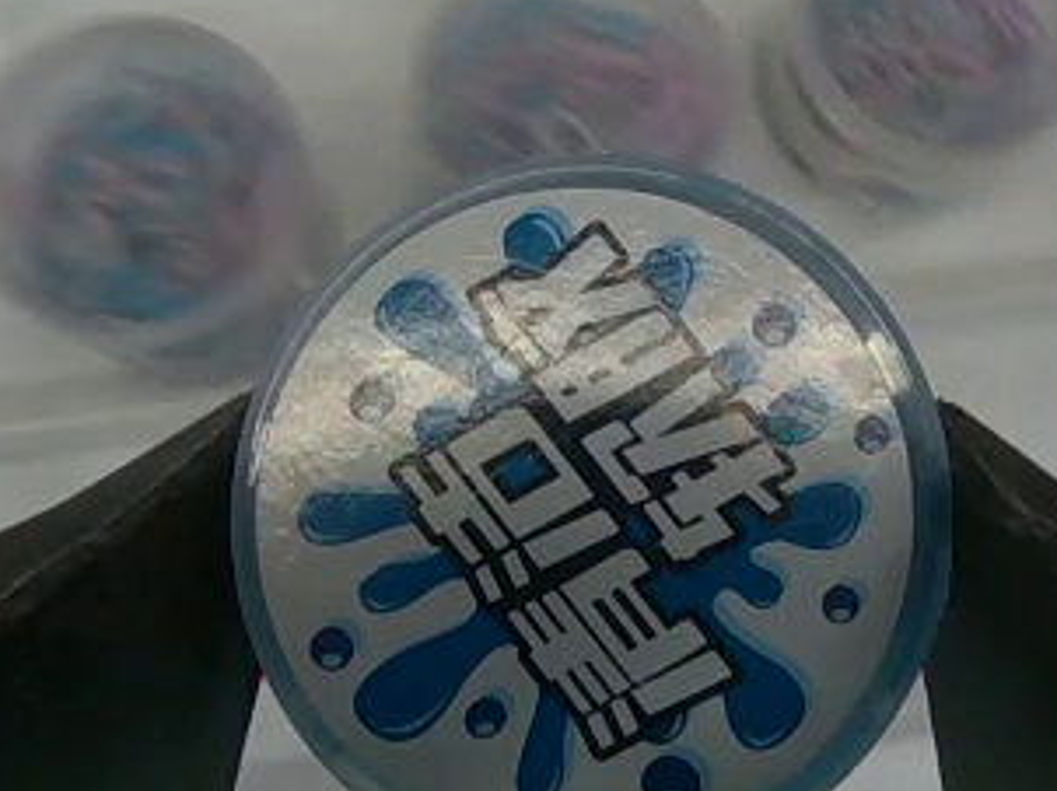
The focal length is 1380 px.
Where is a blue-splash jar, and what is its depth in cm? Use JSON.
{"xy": [593, 470], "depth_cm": 12.0}
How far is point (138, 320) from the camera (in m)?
0.240
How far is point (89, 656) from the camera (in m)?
0.097
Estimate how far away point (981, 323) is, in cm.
30.4
